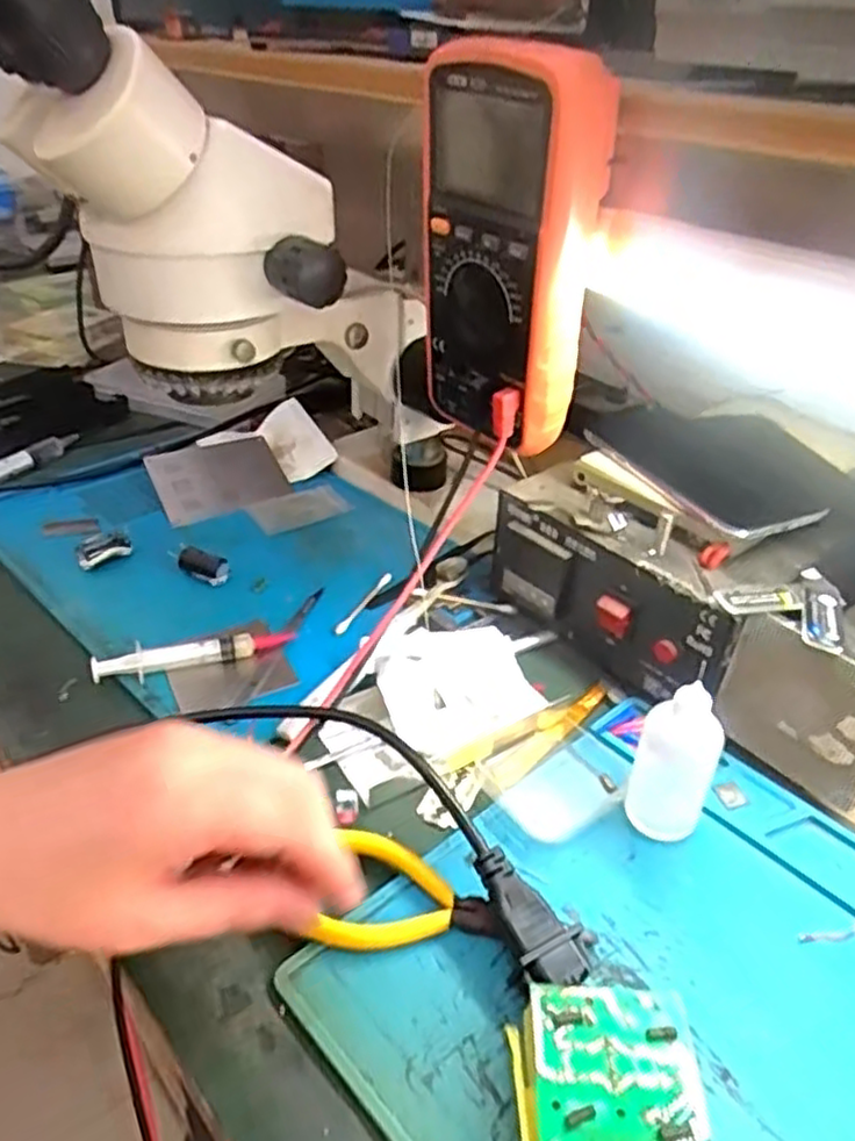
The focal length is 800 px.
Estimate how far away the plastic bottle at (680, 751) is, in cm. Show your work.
Opposite edges: (698, 680), (654, 841)
Physical size ≈ 7.6 cm
Size in the image = √((698 - 654)² + (841 - 680)²) = 167 px
Depth = focal length × physical size / size in the image = 800 × 7.6 / 167 = 36.4 cm
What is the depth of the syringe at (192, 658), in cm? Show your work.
Opposite edges: (90, 672), (295, 636)
Physical size ≈ 12.2 cm
Size in the image = √((295 - 90)² + (672 - 636)²) = 208 px
Depth = focal length × physical size / size in the image = 800 × 12.2 / 208 = 46.9 cm
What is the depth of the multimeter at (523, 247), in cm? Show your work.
Opposite edges: (556, 44), (520, 455)
Physical size ≈ 20.4 cm
Size in the image = √((556 - 520)² + (455 - 44)²) = 413 px
Depth = focal length × physical size / size in the image = 800 × 20.4 / 413 = 39.5 cm
